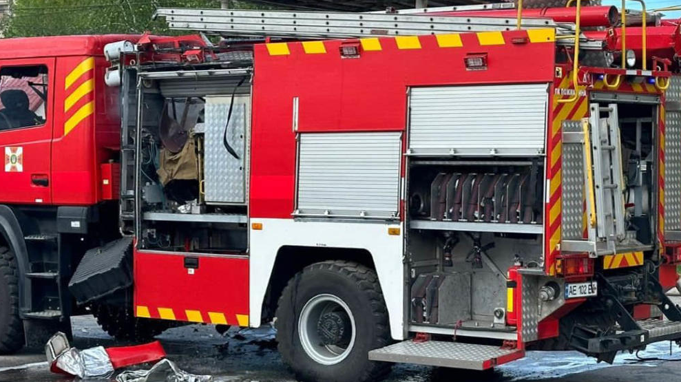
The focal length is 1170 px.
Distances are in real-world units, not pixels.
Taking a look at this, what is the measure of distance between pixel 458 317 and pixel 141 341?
14.9 feet

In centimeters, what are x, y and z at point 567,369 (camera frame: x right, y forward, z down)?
(200, 1035, 158)

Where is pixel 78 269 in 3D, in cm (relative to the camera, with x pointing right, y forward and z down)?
(-238, 1060, 71)

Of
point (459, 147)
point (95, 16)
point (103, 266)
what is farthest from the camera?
point (95, 16)

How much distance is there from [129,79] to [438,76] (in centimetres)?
322

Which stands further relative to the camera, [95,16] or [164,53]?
[95,16]

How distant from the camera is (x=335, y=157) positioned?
9091 mm

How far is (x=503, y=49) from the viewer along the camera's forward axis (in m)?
8.26

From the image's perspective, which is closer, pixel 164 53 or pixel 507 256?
pixel 507 256

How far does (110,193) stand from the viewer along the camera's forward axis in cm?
1053

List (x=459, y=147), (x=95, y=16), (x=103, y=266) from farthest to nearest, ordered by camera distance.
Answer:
1. (x=95, y=16)
2. (x=103, y=266)
3. (x=459, y=147)

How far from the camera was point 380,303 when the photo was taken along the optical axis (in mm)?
8831

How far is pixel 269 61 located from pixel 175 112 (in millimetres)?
1441

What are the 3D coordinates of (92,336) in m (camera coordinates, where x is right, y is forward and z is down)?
(-2.69, 12.68, 1.58)

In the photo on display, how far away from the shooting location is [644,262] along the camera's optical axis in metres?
9.06

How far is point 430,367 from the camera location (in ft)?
34.2

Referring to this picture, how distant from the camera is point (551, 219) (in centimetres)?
806

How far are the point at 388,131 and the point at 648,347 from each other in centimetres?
434

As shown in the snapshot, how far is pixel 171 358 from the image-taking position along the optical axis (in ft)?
36.5

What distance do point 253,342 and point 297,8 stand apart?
7607 millimetres

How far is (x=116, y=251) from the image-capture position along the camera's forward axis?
410 inches

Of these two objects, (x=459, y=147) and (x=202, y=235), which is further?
(x=202, y=235)

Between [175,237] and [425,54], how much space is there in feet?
10.3
